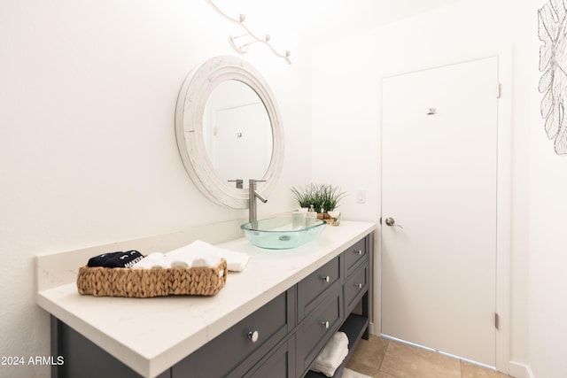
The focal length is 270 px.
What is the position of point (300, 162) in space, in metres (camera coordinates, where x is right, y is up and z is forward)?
(0.14, 0.22, 2.20)

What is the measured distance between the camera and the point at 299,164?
2178 mm

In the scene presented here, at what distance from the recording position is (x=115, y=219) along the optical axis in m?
1.01

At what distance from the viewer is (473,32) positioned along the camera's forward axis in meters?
1.74

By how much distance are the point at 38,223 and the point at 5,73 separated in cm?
44

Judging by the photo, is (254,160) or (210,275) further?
(254,160)

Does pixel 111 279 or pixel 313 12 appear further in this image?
pixel 313 12

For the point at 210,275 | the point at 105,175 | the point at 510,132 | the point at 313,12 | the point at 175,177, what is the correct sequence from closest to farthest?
the point at 210,275
the point at 105,175
the point at 175,177
the point at 510,132
the point at 313,12

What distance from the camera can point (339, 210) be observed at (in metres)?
2.23

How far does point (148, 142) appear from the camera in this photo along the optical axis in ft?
3.65

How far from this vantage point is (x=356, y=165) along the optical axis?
7.04 ft

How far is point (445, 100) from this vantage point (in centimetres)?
181

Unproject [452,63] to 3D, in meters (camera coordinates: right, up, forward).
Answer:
(1.13, 0.84, 1.79)

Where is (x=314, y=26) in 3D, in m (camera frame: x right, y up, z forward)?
(0.24, 1.26, 2.07)

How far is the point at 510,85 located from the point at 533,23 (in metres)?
0.34

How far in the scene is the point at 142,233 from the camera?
1.09m

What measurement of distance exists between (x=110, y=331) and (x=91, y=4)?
1064 millimetres

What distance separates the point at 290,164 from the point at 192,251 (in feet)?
4.10

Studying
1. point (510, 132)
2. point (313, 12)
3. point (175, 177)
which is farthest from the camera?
point (313, 12)

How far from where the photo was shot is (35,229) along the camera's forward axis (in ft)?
2.68

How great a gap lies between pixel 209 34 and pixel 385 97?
1.32 metres

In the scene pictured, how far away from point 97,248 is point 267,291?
620 mm
